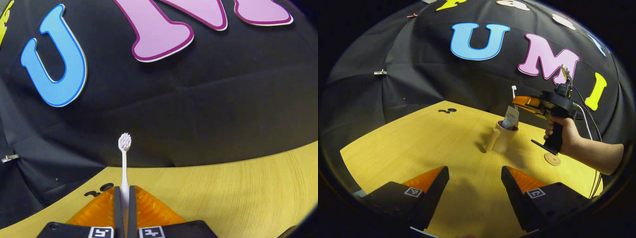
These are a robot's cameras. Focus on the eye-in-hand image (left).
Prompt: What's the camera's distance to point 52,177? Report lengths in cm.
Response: The camera is 57.6 cm from point 52,177.

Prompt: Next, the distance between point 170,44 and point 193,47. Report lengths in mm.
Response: Estimated: 44 mm.

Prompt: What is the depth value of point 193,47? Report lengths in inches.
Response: Roughly 9.7 in.

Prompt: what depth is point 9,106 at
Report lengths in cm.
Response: Estimated at 48.0 cm.

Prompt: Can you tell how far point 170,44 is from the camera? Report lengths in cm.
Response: Its depth is about 25.0 cm.

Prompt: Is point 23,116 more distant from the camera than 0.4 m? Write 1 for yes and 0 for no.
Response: 1

